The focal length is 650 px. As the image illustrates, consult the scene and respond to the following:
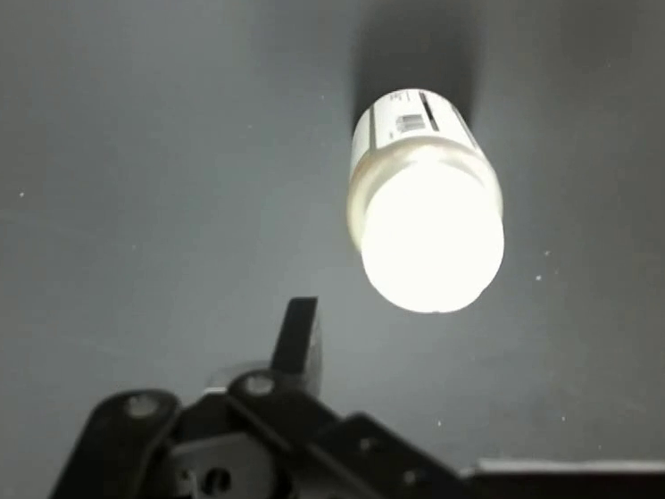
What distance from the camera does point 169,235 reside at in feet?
1.00

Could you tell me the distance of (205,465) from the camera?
0.374 feet

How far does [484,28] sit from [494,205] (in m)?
0.11

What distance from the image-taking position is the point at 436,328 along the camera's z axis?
12.53 inches

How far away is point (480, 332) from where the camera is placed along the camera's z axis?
31.9cm

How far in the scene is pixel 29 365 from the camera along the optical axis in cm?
33.8

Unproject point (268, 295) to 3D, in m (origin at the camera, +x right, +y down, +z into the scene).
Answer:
(-0.030, 0.022, 0.315)

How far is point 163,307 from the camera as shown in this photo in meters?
0.32

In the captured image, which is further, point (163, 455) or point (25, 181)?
point (25, 181)

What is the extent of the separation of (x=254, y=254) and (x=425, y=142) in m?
0.13

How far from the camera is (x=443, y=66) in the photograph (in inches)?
10.47

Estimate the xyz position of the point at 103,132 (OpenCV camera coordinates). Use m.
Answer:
(-0.097, -0.050, 0.285)

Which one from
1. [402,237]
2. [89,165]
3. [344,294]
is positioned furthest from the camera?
[344,294]

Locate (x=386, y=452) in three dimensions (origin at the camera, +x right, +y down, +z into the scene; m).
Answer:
(0.007, 0.028, 0.090)

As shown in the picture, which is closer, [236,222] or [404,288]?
[404,288]

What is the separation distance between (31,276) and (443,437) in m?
0.22

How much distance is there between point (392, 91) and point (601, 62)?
0.284 ft

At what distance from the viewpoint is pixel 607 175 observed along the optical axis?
0.28 metres

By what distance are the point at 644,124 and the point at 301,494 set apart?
0.786ft

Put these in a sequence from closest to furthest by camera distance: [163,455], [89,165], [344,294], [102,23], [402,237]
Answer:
[163,455] → [402,237] → [102,23] → [89,165] → [344,294]

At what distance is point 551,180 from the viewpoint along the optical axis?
0.28m

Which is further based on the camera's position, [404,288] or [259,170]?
[259,170]

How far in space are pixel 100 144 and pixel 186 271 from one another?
68 mm
